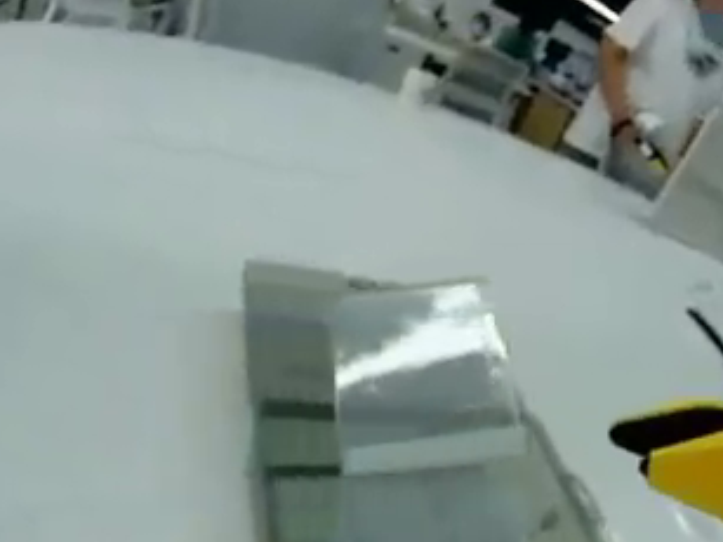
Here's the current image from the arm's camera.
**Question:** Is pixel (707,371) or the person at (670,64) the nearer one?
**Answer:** It's pixel (707,371).

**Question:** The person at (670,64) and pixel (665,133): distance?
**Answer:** Straight line: 22.6 cm.

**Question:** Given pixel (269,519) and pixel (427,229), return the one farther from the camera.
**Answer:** That's pixel (427,229).

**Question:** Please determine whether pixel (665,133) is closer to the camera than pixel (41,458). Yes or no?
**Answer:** No

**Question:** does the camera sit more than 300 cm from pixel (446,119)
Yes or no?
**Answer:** No

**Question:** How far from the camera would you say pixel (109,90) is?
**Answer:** About 60.5 cm from the camera.

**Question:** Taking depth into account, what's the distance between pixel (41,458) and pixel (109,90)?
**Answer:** Around 56.6 cm, point to point.

